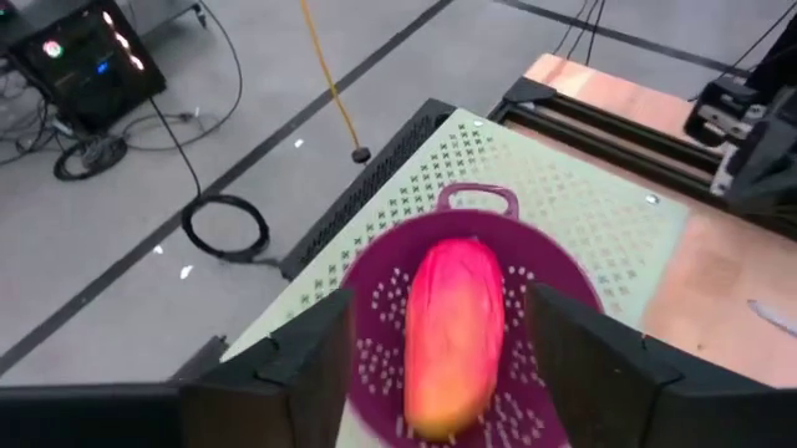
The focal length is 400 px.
The larger orange-red oval fruit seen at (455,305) is positioned to the gripper's right.
The approach-axis offset between the TCP and the larger orange-red oval fruit is 0.102m.
